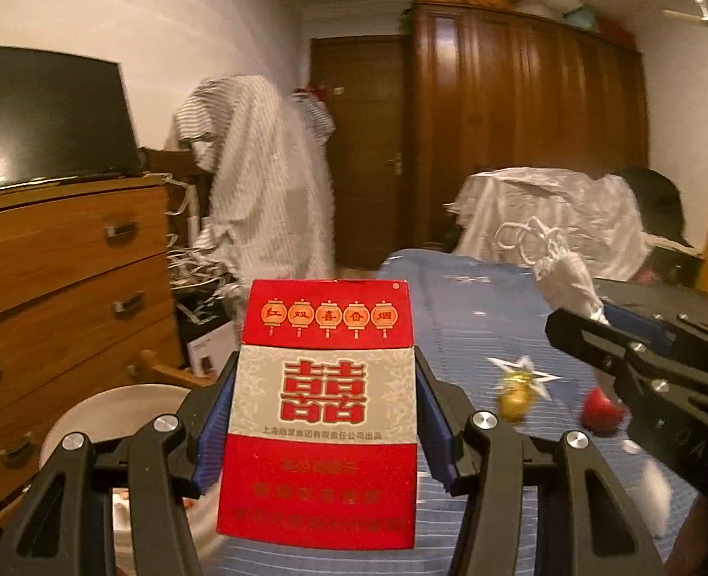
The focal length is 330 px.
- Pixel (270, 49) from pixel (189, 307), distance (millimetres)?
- 1981 mm
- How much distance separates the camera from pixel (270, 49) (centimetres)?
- 186.9 cm
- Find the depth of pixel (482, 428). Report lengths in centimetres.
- 7.1 cm
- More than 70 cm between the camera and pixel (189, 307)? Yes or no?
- yes
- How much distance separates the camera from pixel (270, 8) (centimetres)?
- 170.5 cm
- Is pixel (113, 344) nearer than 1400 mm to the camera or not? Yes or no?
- yes
